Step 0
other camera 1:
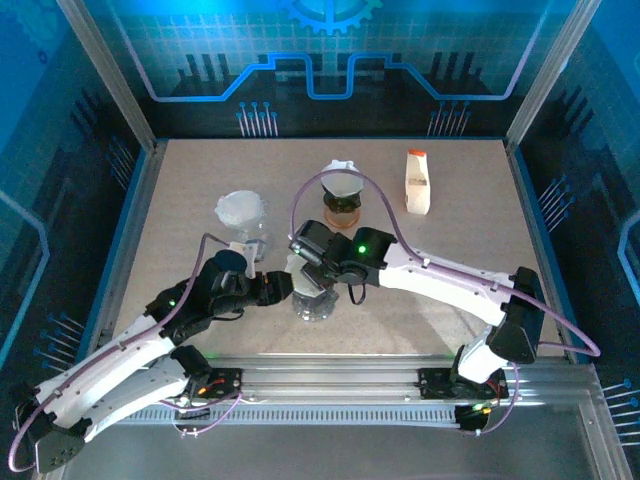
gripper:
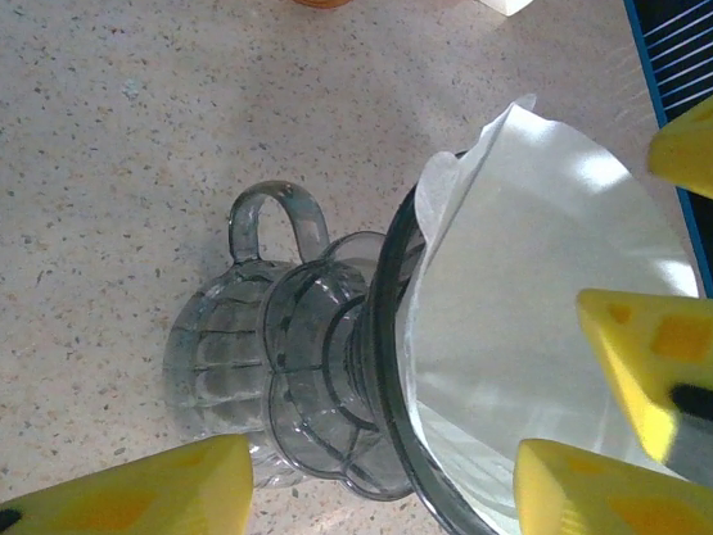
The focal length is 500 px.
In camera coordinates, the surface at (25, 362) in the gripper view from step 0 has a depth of 21cm.
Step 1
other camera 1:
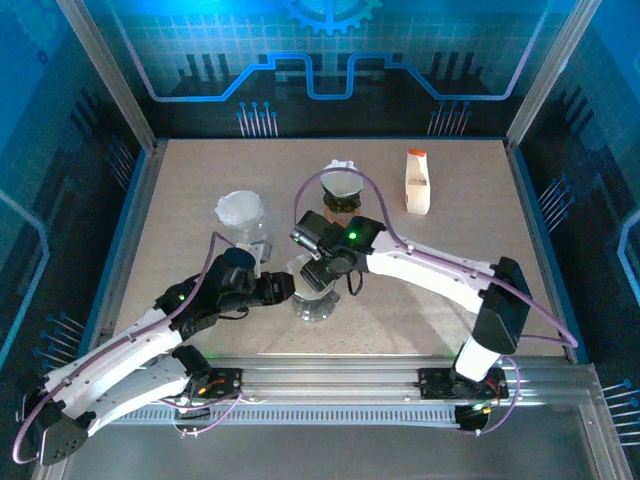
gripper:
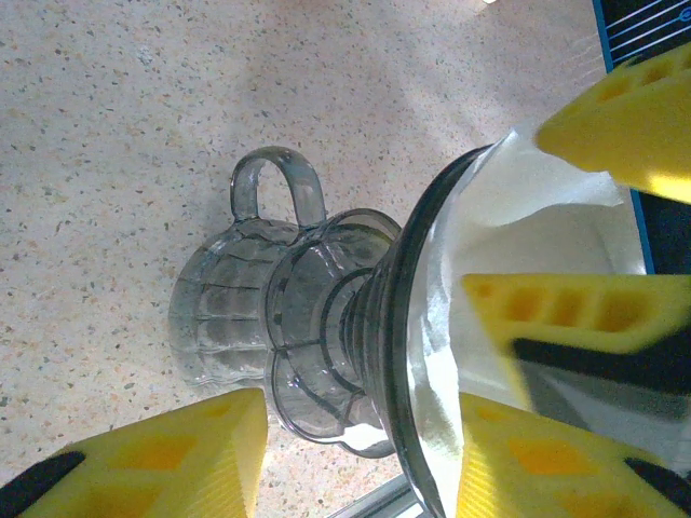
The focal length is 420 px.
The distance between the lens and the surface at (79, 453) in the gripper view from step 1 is 6cm.
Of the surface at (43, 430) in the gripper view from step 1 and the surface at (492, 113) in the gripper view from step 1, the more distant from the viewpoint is the surface at (492, 113) in the gripper view from step 1.
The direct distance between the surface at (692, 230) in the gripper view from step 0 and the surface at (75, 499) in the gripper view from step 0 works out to 76cm.
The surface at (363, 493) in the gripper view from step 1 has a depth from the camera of 27cm.
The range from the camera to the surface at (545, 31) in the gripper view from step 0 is 52cm.
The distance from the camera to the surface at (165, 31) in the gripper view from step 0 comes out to 28cm.
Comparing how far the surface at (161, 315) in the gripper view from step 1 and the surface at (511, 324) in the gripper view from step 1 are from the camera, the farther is the surface at (161, 315) in the gripper view from step 1.
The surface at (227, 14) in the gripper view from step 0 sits 30cm from the camera.
